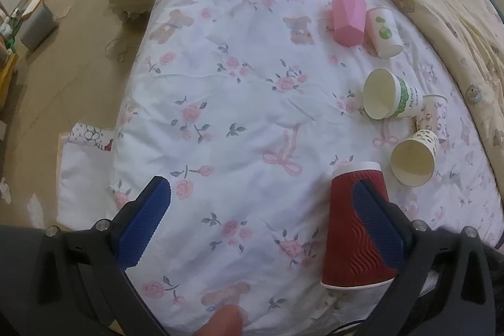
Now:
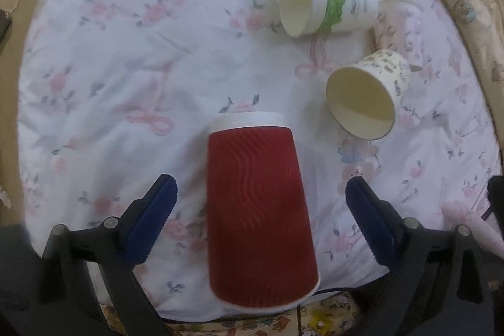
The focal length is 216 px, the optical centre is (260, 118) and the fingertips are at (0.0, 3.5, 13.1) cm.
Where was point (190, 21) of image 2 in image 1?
[312, 97]
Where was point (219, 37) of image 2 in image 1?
[331, 113]
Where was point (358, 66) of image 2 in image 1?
[414, 139]
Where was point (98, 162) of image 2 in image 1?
[234, 189]
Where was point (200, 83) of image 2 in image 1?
[321, 143]
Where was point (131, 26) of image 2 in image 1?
[267, 88]
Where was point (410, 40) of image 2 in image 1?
[439, 122]
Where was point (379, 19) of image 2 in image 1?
[421, 109]
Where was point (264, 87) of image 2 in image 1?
[356, 151]
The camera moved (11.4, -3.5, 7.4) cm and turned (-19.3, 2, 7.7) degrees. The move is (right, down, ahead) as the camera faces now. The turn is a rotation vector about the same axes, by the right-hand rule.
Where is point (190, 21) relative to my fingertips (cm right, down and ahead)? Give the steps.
In image 1: (312, 97)
Lens distortion: too large to triangulate
Depth by eye ~ 18.0 cm
Right of the camera ~ -6.6 cm
Down from the camera ~ -9.1 cm
From the fingertips = (right, down, depth) - fingertips = (-6.6, -9.1, 18.0) - (0.0, 3.5, 13.1) = (-6.6, -12.6, 4.9) cm
Between the fingers? no
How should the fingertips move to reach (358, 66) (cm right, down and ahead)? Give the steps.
In image 1: (414, 139)
Lens distortion: too large to triangulate
Depth by eye ~ 14.9 cm
Right of the camera ~ 7.5 cm
Down from the camera ~ -4.0 cm
From the fingertips = (right, down, depth) - fingertips = (7.5, -4.0, 14.9) - (0.0, 3.5, 13.1) = (7.5, -7.5, 1.8) cm
Between the fingers? no
